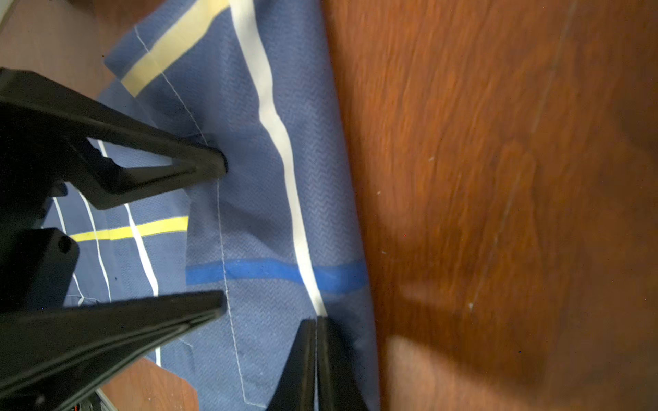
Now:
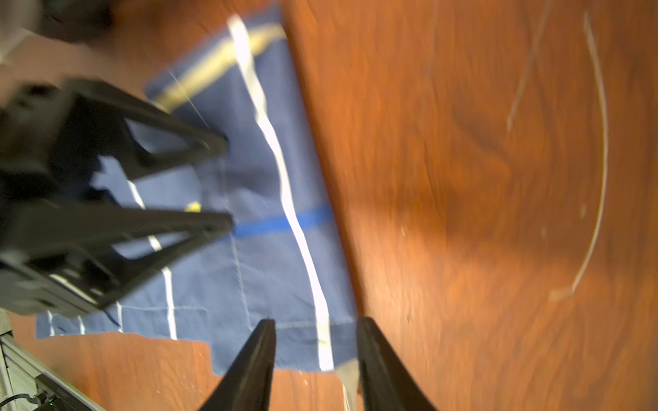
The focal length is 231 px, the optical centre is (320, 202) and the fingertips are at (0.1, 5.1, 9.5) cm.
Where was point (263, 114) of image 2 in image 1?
[268, 103]
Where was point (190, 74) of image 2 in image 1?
[164, 37]
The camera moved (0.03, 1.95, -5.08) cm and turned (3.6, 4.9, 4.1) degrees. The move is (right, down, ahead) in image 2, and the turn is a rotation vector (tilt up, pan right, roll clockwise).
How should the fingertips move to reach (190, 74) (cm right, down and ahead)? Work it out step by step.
Match in image 1: (164, 37)
Lens distortion: small
Corrected for the turn = (164, 37) rotated by (-3.6, -4.9, -4.1) degrees = (129, 61)
Shift in x = 129 - 190 = -61 px
Pixels from centre = 129 - 320 = -191 px
Depth = (focal length * move right - pixels from centre * move ahead) / shift = (231 * 0.03 - (-191) * (-5.08)) / (-61) = (6.93 - 970.28) / (-61) = -963.35 / (-61) = 15.8 cm
Right of the camera ≈ -8.9 cm
Down from the camera ≈ -8.2 cm
From the fingertips = (right, down, depth) - fingertips = (-8.9, -8.2, 15.8) - (0.1, 5.1, 9.5) = (-9.0, -13.3, 6.3) cm
Between the fingers? no
